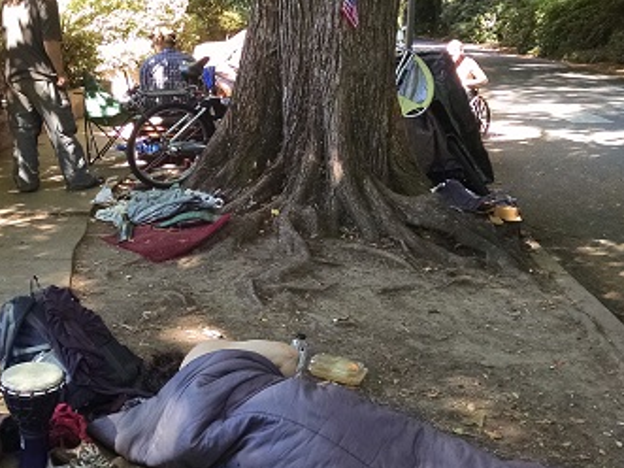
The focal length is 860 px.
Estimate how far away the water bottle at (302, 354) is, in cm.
378.1
